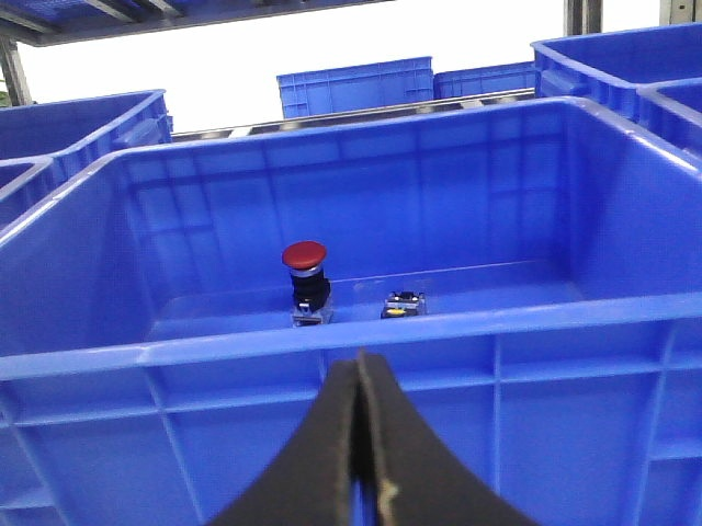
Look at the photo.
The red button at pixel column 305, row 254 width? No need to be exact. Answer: About 4 centimetres across.
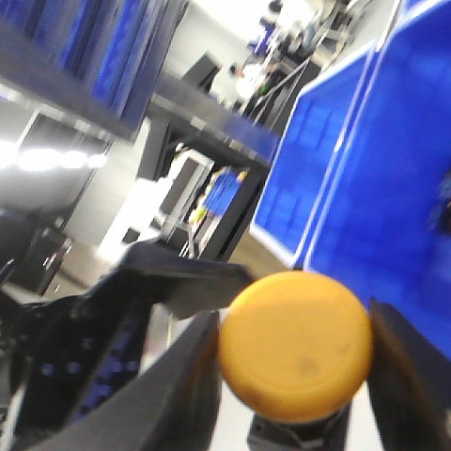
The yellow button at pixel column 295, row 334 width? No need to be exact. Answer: About 3 centimetres across.
